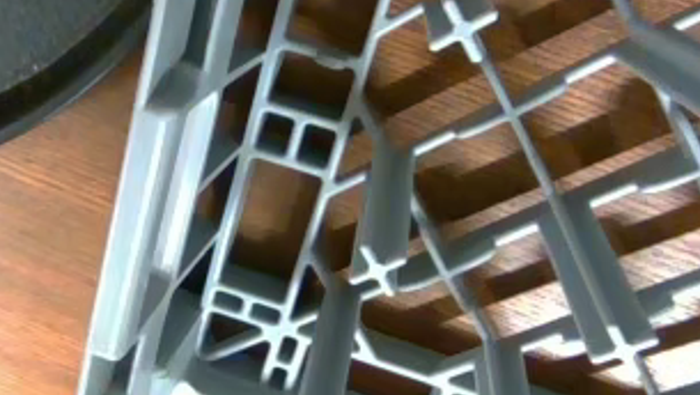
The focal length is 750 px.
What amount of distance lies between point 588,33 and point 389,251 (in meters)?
0.107

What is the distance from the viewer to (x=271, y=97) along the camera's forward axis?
23.5 centimetres

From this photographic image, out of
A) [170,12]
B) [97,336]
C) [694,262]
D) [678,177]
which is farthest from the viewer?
[694,262]

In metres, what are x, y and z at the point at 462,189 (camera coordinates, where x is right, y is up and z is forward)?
(0.035, 0.003, 0.255)

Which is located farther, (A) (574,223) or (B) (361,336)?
(B) (361,336)

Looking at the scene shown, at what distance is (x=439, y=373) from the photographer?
10.35 inches

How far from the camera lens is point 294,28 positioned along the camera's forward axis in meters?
0.238

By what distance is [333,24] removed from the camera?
9.36 inches

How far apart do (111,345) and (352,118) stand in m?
0.106

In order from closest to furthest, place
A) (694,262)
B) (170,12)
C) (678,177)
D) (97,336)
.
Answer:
(170,12) < (97,336) < (678,177) < (694,262)

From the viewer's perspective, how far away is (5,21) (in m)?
0.246

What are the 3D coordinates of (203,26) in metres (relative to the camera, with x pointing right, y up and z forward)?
(-0.032, 0.037, 0.159)

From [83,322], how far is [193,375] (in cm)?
6.2

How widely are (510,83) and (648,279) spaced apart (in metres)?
0.079

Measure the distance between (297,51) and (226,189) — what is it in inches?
2.15

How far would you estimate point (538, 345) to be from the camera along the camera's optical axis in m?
0.256

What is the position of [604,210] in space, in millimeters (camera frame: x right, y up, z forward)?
(78, -4, 254)

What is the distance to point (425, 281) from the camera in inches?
9.60

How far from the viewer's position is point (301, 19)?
238mm

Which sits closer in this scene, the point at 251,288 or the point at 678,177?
the point at 678,177

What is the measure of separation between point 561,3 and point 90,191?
0.562 feet

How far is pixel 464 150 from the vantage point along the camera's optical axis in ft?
0.816

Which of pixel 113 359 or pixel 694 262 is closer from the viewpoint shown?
pixel 113 359
